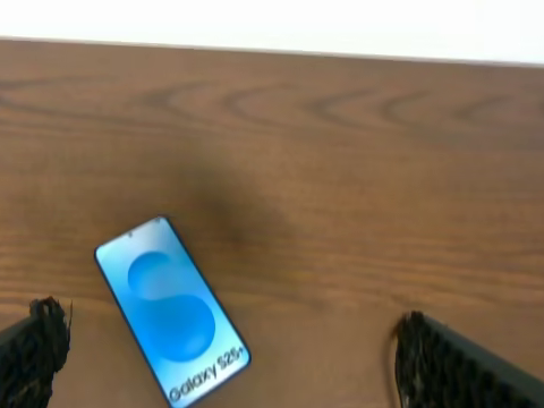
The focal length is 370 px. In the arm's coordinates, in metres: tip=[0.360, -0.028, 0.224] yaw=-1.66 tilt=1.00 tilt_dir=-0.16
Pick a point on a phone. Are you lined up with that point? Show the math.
Phone: at (196, 351)
Spot straight below the gripper: (199, 394)
Gap right in the image ~ -0.005 m
Gap up in the image ~ 0.032 m
Image right, in the arm's axes = (cos(yaw), sin(yaw)) = (cos(-1.66), sin(-1.66)) = (-0.089, -0.996)
Image up, in the arm's axes = (-sin(yaw), cos(yaw)) = (0.996, -0.089)
Move = gap right * image right + gap up * image up = -0.005 * (-0.089, -0.996) + 0.032 * (0.996, -0.089) = (0.032, 0.002) m
Goal = tip + move = (0.360, -0.028) + (0.032, 0.002) = (0.392, -0.026) m
Length of the move = sqrt(0.032**2 + 0.002**2) = 0.032 m
Lined up (within 0.02 m)? 0.032 >= 0.02, so no
